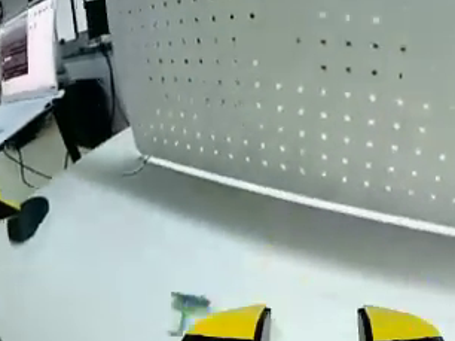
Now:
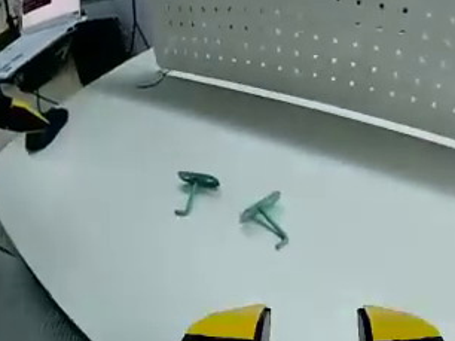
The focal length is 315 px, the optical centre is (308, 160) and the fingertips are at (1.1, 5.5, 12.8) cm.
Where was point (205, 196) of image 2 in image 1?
[196, 312]
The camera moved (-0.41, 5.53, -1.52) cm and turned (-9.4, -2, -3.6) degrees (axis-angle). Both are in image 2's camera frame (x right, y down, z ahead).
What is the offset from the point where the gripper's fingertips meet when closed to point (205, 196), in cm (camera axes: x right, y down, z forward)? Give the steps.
Same point in image 1: (196, 312)
Lens distortion: too large to triangulate
Estimated depth ≈ 29.9 cm
Right of the camera ≈ -10.2 cm
Down from the camera ≈ 3.6 cm
From the fingertips = (right, down, depth) - fingertips = (-10.2, 3.6, 29.9) - (1.1, 5.5, 12.8) = (-11.3, -1.9, 17.1) cm
Would the fingertips close on that exact spot? no
